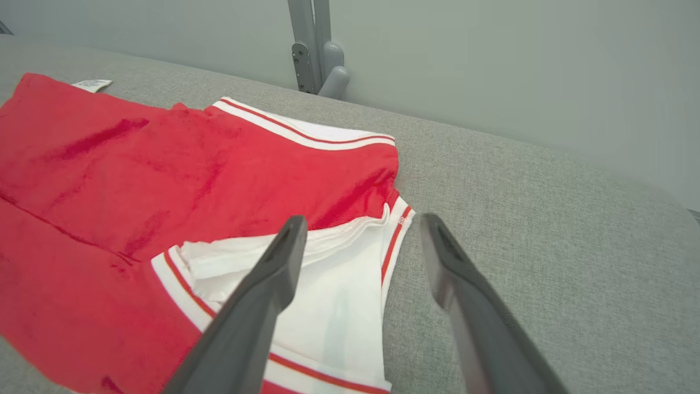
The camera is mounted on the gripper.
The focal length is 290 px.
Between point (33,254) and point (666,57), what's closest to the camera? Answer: point (33,254)
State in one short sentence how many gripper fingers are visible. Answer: Two gripper fingers are visible.
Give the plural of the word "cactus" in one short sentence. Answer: The plural of "cactus" is "cacti" or "cactuses".
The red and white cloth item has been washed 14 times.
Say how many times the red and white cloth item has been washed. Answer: 14 times
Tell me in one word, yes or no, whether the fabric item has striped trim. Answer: Yes
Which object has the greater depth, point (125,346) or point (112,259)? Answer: point (112,259)
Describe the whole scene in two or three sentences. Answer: A crumpled red and white cloth item with striped edges lies on a grey textured surface. Two dark gripper fingers reach in from the bottom of the view. Behind the surface is a plain, pale grey panel with a grey metal post in front of it.
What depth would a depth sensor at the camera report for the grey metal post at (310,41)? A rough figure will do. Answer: about 0.55 metres
